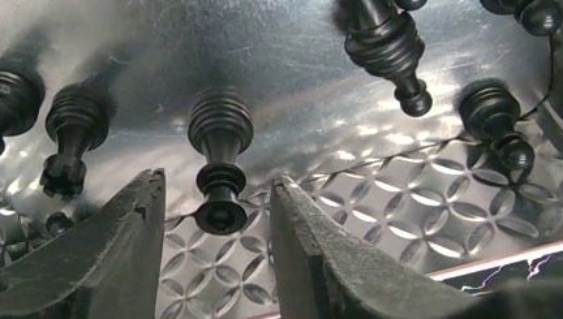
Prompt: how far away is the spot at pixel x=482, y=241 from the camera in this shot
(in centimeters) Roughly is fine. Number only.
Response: 15

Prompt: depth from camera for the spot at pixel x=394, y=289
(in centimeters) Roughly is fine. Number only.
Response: 8

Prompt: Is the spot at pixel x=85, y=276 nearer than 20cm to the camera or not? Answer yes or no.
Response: Yes

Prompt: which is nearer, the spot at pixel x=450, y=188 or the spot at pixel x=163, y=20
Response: spot at pixel x=163, y=20

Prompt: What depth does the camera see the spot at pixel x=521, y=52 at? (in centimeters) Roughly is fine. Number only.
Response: 16

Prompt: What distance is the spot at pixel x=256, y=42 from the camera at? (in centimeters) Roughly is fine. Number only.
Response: 15

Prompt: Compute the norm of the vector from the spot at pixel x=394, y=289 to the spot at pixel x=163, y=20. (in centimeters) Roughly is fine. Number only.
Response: 9

